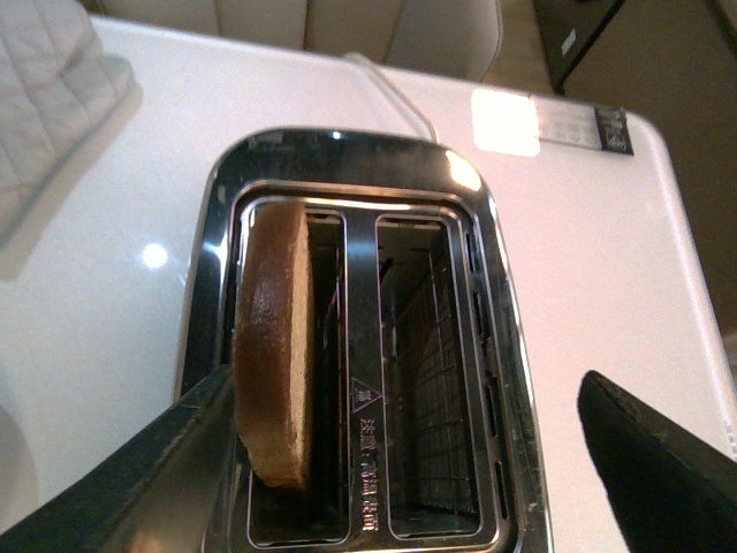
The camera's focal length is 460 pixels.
| point (x=65, y=221) distance to camera (centimeters) | 43.0 |
| distance the bread at (x=276, y=334) to point (x=121, y=513) (centimeters) | 9.2 |
| farther from camera (the bread at (x=276, y=334) vs the toaster at (x=507, y=380)) | toaster |
